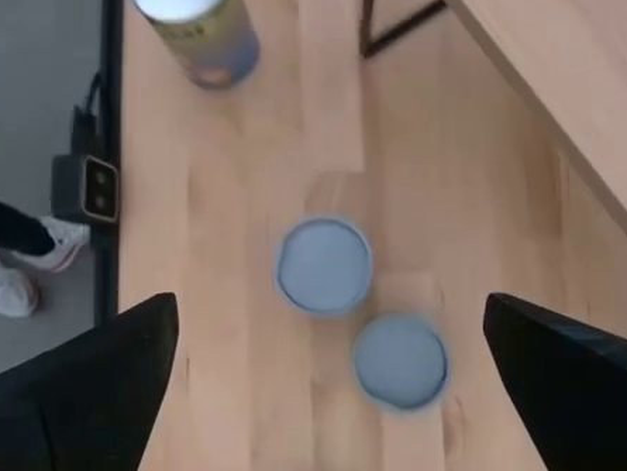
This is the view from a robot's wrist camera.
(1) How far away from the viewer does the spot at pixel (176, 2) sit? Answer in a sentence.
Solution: Along the camera's viewing axis, the spot at pixel (176, 2) is 27.1 cm out.
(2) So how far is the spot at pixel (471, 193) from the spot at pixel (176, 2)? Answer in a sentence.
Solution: In the real scene, the spot at pixel (471, 193) and the spot at pixel (176, 2) are separated by 24.0 cm, point to point.
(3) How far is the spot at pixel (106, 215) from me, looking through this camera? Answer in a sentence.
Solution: The camera sees the spot at pixel (106, 215) at a depth of 33.5 cm.
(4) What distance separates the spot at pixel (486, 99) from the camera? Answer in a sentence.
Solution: The spot at pixel (486, 99) appears at a camera distance of 35.1 cm.
